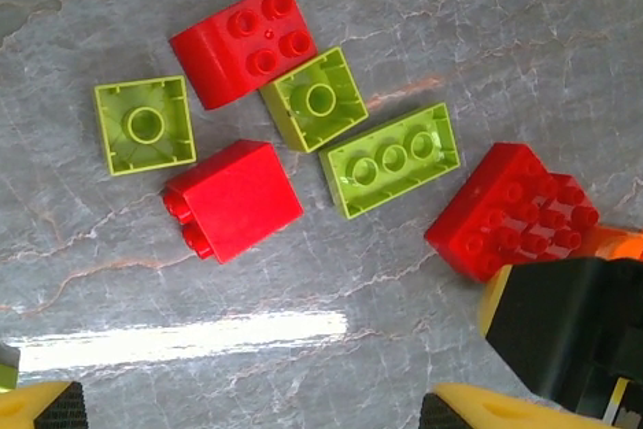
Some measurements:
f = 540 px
The remaining forward travel before the fingers are even with the red lego at (254, 41) is 0.14 meters.
In the end effector frame, the vertical misalignment between the approach axis and the red lego at (254, 41) is 0.04 meters up.
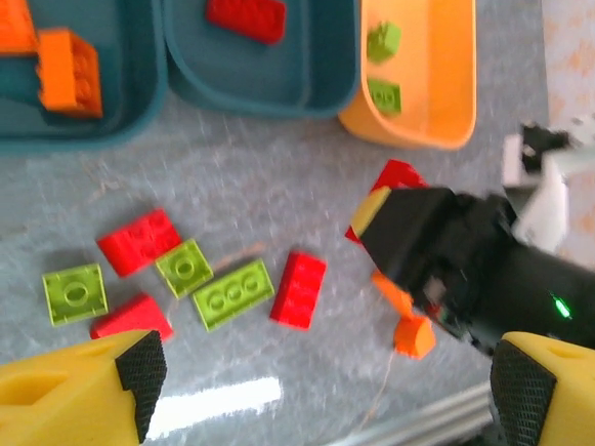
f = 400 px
The remaining forward travel before the fingers are even with the orange brick at (69, 67) is 0.19 meters.
In the end effector frame, the vertical misalignment between the approach axis and the orange brick at (69, 67) is 0.04 meters up.
